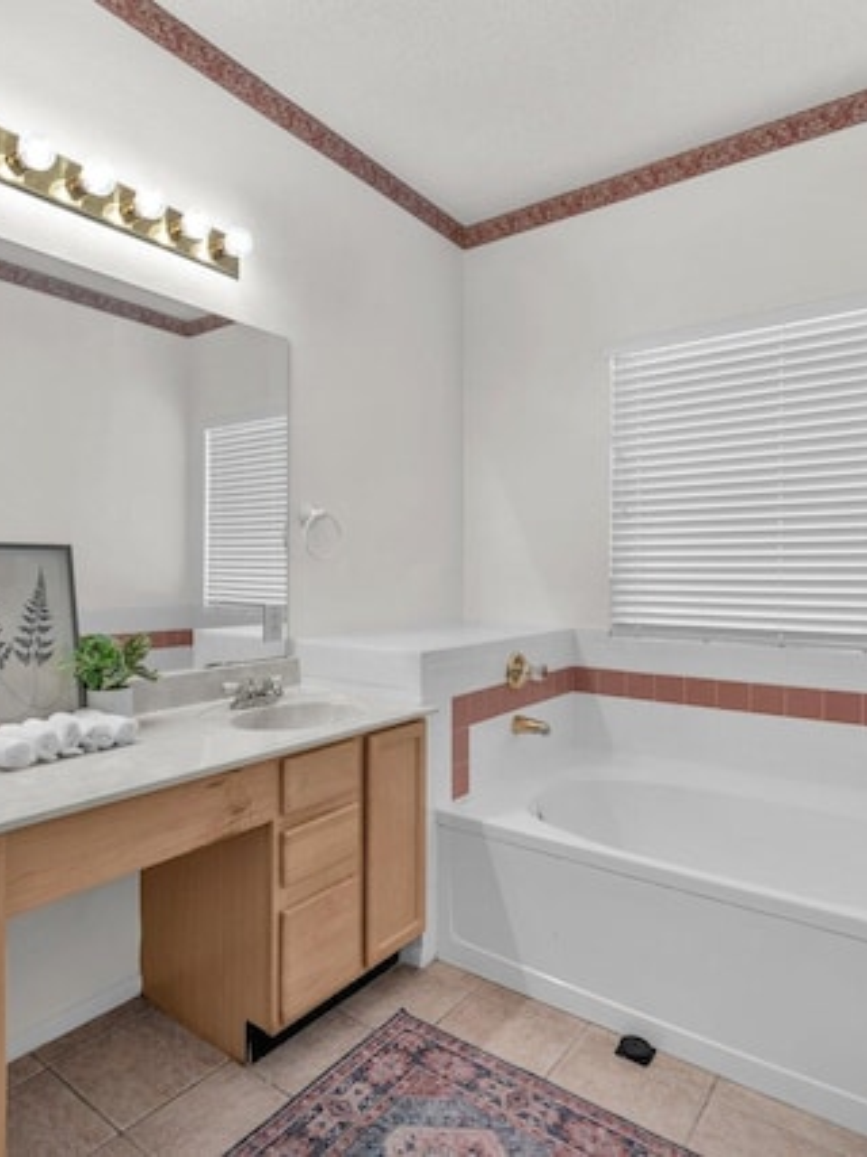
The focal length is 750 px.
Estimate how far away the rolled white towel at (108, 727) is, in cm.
169.3
